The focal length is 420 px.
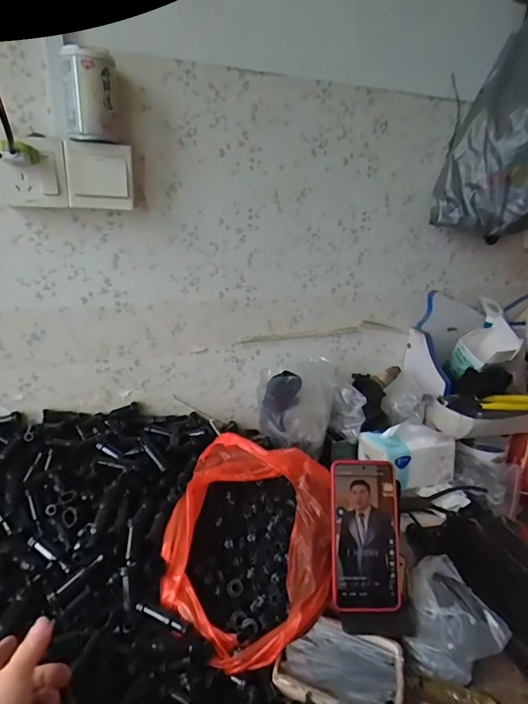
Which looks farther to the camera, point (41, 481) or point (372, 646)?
point (41, 481)

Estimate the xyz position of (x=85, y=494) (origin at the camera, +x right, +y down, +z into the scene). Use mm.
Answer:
(-243, 194, 571)

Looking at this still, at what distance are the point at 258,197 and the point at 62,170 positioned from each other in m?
0.295

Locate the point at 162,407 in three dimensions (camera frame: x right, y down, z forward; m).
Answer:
(-0.188, 0.103, 0.779)

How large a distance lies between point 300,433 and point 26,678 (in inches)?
19.51

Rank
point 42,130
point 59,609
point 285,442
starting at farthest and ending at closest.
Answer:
point 285,442 → point 42,130 → point 59,609

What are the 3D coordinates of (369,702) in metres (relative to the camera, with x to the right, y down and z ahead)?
(0.104, 0.348, 0.417)

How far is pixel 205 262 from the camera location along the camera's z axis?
711mm

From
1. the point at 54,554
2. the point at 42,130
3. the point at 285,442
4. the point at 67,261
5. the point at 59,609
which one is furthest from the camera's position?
the point at 285,442

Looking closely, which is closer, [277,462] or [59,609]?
[59,609]

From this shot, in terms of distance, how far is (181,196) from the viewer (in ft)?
2.172

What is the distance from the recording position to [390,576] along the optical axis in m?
0.482

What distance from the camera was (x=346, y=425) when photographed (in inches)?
30.31

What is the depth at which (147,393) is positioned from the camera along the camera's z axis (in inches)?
29.87

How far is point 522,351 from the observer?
82.9 cm

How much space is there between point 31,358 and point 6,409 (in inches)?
3.85

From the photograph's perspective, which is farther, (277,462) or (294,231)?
(294,231)

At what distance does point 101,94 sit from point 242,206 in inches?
9.89

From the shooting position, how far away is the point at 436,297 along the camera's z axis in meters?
0.898

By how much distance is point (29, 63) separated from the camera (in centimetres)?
54.4

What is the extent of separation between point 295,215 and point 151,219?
0.800 ft

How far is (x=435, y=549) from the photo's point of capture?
0.618 m

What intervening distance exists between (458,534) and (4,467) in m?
0.685
